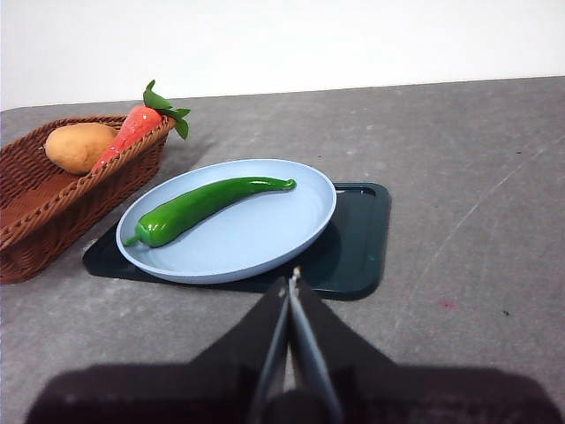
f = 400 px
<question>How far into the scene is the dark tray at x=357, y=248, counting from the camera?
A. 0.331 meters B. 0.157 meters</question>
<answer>A. 0.331 meters</answer>
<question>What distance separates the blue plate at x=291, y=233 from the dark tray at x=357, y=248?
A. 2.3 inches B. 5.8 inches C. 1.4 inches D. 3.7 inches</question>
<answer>A. 2.3 inches</answer>
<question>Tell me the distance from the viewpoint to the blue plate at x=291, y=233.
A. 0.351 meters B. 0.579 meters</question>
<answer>A. 0.351 meters</answer>
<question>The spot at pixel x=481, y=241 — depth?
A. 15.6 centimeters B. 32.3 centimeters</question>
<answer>B. 32.3 centimeters</answer>
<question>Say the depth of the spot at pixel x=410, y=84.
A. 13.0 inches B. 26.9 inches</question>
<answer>B. 26.9 inches</answer>
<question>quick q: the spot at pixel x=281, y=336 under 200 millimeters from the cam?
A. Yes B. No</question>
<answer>A. Yes</answer>
